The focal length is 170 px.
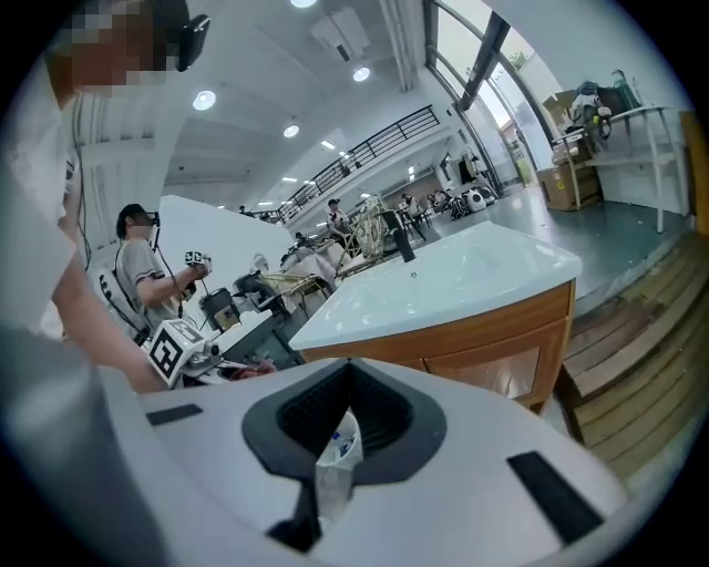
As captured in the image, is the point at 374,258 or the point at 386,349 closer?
the point at 386,349

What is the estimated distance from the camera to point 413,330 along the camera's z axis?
26.7 centimetres

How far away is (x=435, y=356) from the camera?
0.899 feet

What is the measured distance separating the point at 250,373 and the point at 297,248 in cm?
174.2

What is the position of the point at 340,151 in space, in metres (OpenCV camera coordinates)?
(-0.474, -4.894, 5.479)

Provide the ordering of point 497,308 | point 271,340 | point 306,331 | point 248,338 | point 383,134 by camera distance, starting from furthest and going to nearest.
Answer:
point 383,134, point 271,340, point 248,338, point 306,331, point 497,308

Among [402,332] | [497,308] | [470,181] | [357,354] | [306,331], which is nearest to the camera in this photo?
[497,308]

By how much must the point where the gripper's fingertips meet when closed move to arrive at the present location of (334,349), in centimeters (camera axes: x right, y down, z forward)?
(-3.6, 10.5, 24.9)

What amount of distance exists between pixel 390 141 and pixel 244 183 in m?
5.458

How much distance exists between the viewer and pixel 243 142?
11.829 feet

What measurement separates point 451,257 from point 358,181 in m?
6.347

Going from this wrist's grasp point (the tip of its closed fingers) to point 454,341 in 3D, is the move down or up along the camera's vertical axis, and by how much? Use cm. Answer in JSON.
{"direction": "down", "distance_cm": 5.3}

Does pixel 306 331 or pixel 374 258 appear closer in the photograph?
pixel 306 331

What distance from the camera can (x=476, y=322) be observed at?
223 millimetres

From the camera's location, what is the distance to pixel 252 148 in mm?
4028

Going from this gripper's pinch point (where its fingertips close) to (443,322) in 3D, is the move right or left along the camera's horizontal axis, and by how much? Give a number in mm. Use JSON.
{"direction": "right", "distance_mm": 150}

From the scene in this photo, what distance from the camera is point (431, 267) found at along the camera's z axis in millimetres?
419

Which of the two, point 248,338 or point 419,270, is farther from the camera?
point 248,338

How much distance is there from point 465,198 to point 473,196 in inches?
7.44

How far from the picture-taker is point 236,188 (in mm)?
4798

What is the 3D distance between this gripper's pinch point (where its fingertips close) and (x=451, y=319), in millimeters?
205

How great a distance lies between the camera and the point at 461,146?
3.482 m

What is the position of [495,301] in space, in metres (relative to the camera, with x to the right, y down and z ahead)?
(0.207, 0.033, 0.198)

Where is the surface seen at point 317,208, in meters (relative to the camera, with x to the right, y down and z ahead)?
(-1.418, -2.796, 6.288)

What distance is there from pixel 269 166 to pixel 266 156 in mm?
458

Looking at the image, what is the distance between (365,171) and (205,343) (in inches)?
260.80

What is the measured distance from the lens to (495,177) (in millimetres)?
2751
